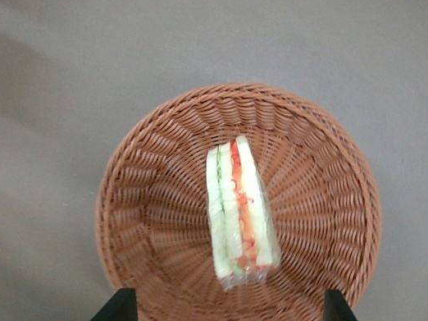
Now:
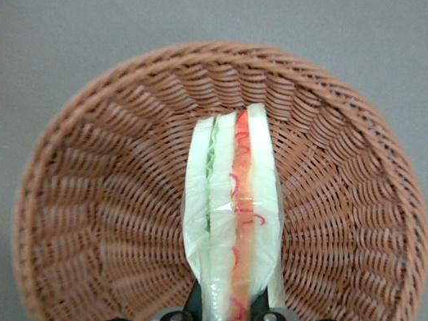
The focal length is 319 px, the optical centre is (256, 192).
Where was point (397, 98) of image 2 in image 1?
[349, 102]
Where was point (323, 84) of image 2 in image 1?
[293, 103]
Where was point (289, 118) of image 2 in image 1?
[274, 127]
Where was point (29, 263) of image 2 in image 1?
[109, 249]
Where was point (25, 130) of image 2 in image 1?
[88, 160]
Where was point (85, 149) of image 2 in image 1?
[137, 166]
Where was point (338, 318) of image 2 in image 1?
[329, 266]
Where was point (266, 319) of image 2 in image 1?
on the gripper
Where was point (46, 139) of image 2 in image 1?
[113, 163]
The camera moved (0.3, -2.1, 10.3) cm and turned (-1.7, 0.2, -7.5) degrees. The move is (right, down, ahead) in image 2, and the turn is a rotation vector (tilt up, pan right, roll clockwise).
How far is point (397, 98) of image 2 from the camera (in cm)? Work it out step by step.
In image 1: (349, 102)
Lens distortion: small
With the camera's turn undone = (349, 102) rotated by (1.7, -0.2, 7.5) degrees = (360, 105)
Disparity in x = 360 - 397 = -37 px
Pixels from centre = 360 - 256 = 104 px
Depth = (focal length * move right - pixels from centre * move ahead) / disparity = (319 * 0.3 - 104 * 10.3) / (-37) = (95.7 - 1071.2) / (-37) = -975.5 / (-37) = 26.4 cm
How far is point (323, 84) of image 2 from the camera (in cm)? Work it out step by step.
In image 1: (293, 103)
Lens distortion: small
With the camera's turn undone = (293, 103) rotated by (1.7, -0.2, 7.5) degrees = (304, 98)
Disparity in x = 304 - 323 = -19 px
Pixels from centre = 304 - 256 = 48 px
Depth = (focal length * move right - pixels from centre * move ahead) / disparity = (319 * 0.3 - 48 * 10.3) / (-19) = (95.7 - 494.4) / (-19) = -398.7 / (-19) = 21.0 cm
